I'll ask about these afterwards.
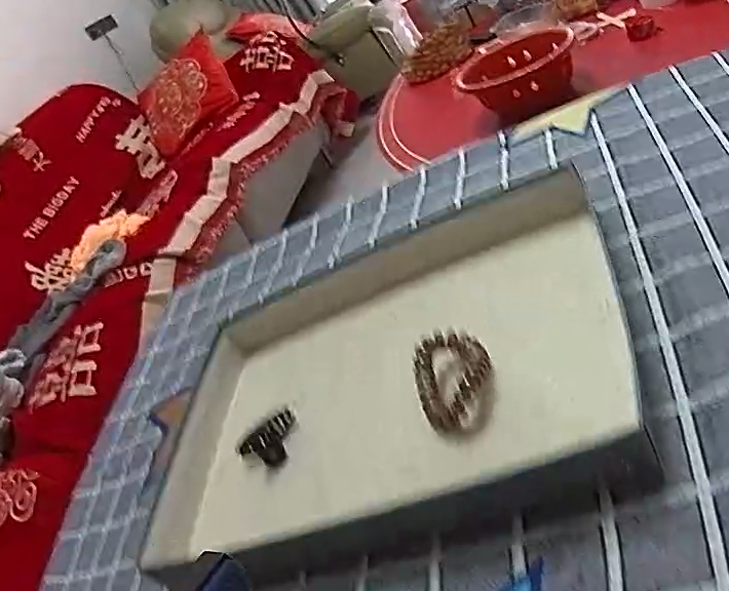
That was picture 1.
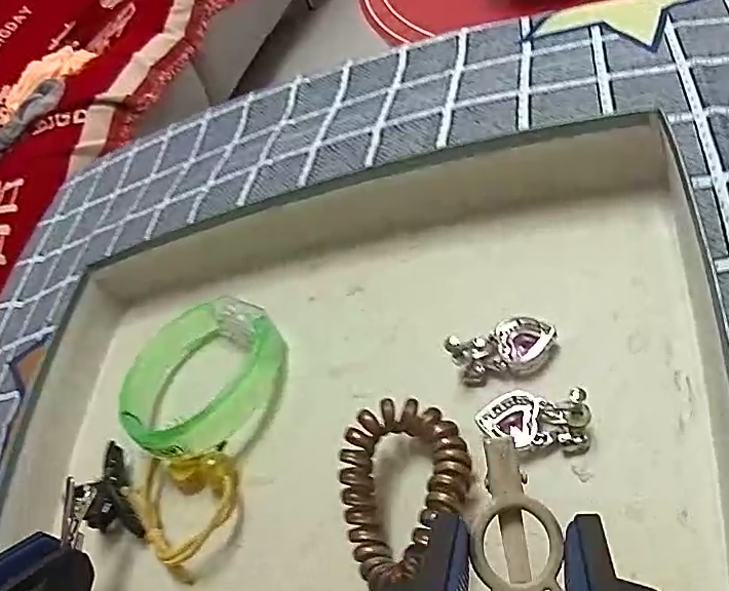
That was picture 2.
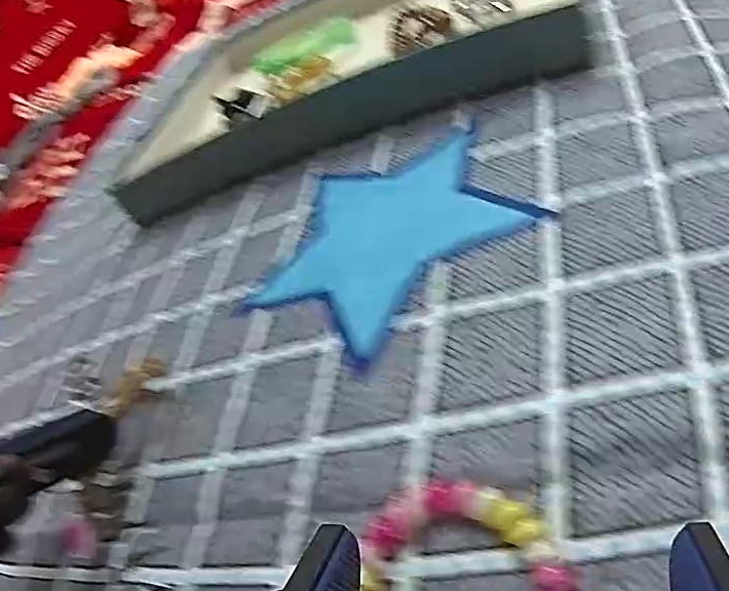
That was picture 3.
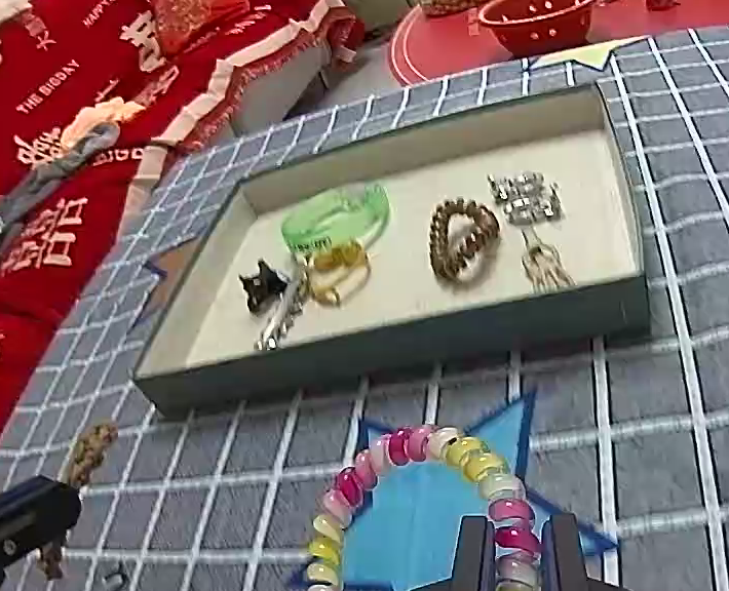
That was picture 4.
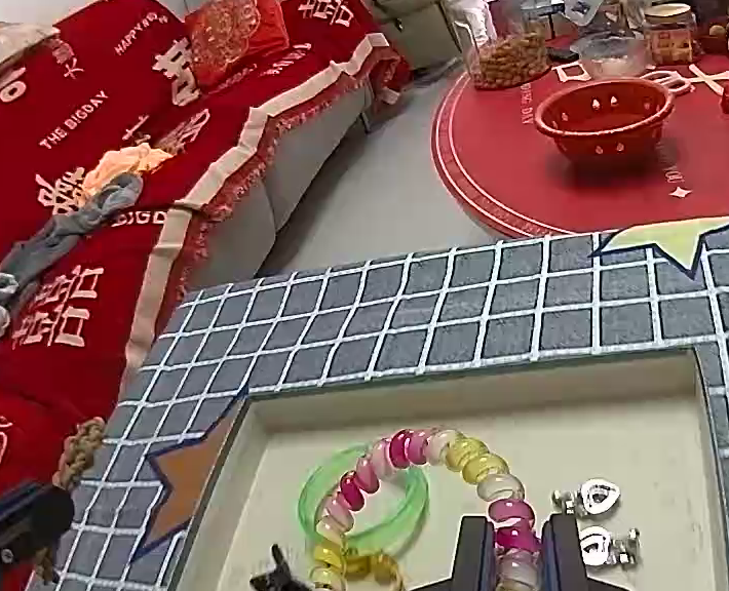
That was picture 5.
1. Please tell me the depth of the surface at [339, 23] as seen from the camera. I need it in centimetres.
about 207.8cm
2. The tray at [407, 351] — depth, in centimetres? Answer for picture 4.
about 30.1cm
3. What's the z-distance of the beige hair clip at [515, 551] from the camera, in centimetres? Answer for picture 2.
about 12.3cm
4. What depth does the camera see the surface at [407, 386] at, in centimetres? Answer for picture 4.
about 30.7cm
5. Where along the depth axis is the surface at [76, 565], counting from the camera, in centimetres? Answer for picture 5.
about 42.6cm
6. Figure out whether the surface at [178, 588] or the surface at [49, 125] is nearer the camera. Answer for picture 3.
the surface at [178, 588]
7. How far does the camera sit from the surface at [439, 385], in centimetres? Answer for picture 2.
about 20.7cm
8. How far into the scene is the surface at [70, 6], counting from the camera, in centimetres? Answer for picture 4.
about 198.8cm
